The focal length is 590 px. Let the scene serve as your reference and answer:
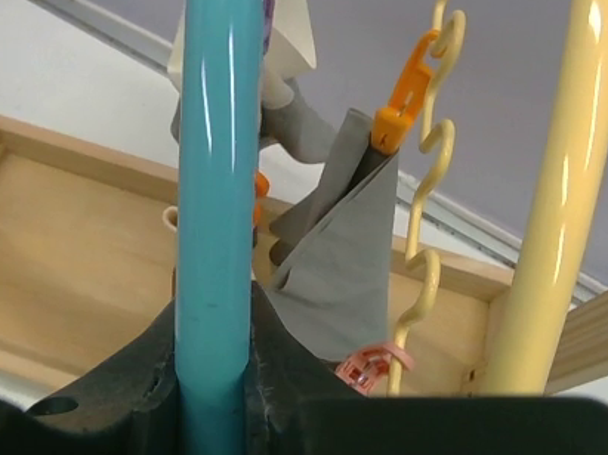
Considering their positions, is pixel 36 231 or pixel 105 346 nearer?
pixel 105 346

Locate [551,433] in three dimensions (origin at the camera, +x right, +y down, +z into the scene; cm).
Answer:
(1.4, 1.2, 3.5)

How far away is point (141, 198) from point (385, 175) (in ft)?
1.216

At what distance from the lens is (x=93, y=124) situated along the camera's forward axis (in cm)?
65.4

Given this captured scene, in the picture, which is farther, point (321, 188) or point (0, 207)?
point (0, 207)

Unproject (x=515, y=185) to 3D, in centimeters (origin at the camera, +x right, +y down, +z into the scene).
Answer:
(21.7, -4.4, 62.6)

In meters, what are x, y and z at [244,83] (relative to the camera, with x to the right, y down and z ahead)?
(-0.009, -0.021, 0.085)

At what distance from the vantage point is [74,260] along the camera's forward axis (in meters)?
0.569

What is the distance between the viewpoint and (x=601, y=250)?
0.635 meters

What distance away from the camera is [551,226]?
0.384 ft

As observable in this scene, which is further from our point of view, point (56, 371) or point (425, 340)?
point (425, 340)

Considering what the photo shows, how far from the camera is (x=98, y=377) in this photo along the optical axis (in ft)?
0.276

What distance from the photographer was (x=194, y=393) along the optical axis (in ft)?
0.284

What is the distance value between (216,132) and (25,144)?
577 mm

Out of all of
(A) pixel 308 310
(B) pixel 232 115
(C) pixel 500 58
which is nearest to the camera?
(B) pixel 232 115

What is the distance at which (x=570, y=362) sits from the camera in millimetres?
398

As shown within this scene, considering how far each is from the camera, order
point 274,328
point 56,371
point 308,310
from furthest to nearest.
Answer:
1. point 56,371
2. point 308,310
3. point 274,328

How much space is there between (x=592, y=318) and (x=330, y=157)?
0.199 m

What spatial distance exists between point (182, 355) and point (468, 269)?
1.730ft

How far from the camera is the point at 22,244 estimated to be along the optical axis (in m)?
0.567

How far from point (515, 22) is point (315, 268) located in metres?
0.279

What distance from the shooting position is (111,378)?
0.084 m

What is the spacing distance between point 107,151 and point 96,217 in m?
0.071
